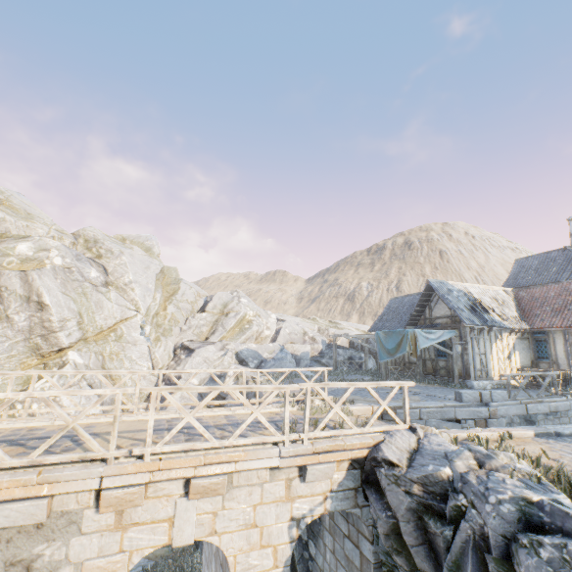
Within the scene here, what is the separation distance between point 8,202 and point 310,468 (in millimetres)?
28977

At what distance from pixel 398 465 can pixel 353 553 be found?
10.3 feet

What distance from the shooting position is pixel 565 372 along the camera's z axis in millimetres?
16334

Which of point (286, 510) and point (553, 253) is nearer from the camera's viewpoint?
point (286, 510)

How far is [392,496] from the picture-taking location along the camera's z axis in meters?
5.73

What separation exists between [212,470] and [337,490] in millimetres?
2812

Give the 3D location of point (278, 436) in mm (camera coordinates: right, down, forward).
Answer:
(-133, 2968, 6231)

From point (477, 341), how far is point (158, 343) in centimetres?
2141

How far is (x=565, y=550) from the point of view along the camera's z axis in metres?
3.48

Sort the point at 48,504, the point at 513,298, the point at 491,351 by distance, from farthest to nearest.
the point at 513,298, the point at 491,351, the point at 48,504

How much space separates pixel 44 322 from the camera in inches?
746

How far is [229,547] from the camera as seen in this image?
584 cm

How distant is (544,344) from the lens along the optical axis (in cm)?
1832

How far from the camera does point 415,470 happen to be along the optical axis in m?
5.69

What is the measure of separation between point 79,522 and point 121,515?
1.97 ft

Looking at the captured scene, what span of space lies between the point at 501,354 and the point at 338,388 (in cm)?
1034

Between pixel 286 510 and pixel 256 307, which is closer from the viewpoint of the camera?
pixel 286 510

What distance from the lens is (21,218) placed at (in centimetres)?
2290

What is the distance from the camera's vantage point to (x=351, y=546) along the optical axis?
7.47 metres

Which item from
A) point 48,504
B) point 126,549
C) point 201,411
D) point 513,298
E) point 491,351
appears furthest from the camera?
point 513,298

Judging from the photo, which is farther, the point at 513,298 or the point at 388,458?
the point at 513,298

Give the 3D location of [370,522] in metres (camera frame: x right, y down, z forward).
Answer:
(1.85, 5.13, 6.82)

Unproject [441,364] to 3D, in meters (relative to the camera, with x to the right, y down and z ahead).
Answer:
(9.61, 4.88, 19.14)
